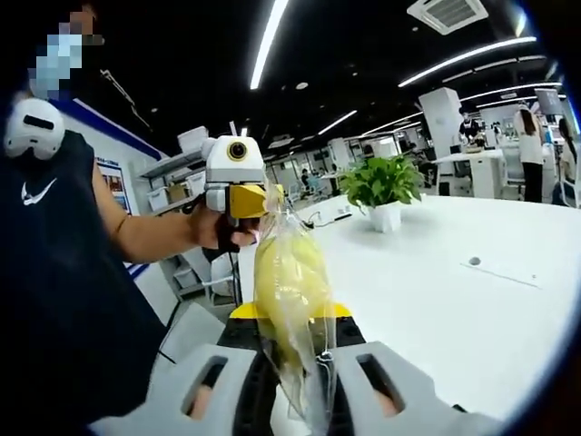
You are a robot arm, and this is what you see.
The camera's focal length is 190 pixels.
deeper of pixel (x=341, y=133) and the white table at pixel (x=436, y=272) ... pixel (x=341, y=133)
the white table at pixel (x=436, y=272) to pixel (x=341, y=133) straight line (metres) ... 6.13
which nearer pixel (x=200, y=271) vs pixel (x=348, y=112) ... pixel (x=200, y=271)
pixel (x=393, y=276) depth (from camera) (metres) ... 0.46
pixel (x=416, y=115) z-depth (metres) ... 4.17
distance from camera to pixel (x=398, y=122) (metres) ... 4.60
measured distance pixel (x=433, y=320) to pixel (x=398, y=122) (metres) ... 6.01
pixel (x=393, y=276)–pixel (x=416, y=115) distance (metres) ... 5.86
